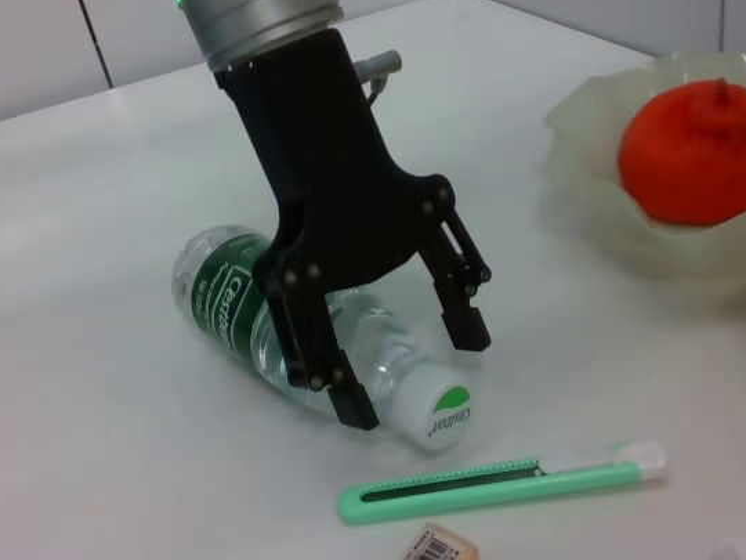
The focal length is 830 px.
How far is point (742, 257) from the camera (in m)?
0.398
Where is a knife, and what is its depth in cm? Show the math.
Pixel: (500, 484)
Opposite edges: (337, 508), (666, 457)
Apparent span = √((666 − 337)² + (508 − 457)²) = 333 px
Actual span ≈ 12.8 cm
Depth = focal length × actual span ÷ apparent span = 830 × 12.8 ÷ 333 = 31.9 cm
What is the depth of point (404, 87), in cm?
73.6
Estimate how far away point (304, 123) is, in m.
0.296
